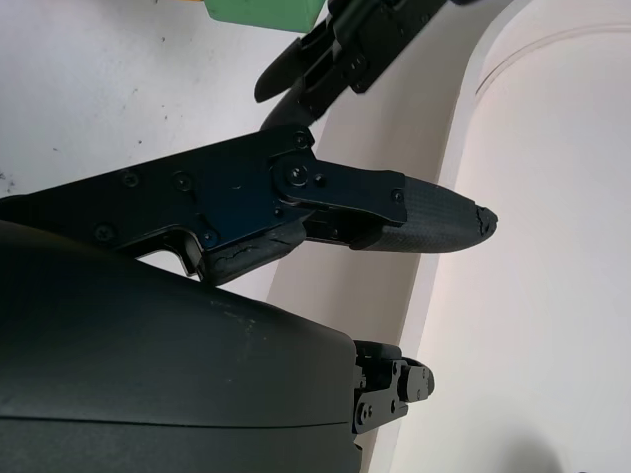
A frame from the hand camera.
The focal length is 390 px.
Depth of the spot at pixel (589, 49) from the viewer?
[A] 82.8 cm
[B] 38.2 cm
[A]
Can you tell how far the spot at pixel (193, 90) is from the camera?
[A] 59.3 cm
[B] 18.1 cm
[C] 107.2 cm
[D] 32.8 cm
[D]
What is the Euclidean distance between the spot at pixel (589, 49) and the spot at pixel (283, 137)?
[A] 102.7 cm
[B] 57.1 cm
[A]
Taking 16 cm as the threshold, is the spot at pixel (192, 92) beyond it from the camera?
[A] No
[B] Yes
[B]
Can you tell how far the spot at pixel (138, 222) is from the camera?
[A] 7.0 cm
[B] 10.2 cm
[A]
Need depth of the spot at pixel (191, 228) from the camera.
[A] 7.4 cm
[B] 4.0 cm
[A]
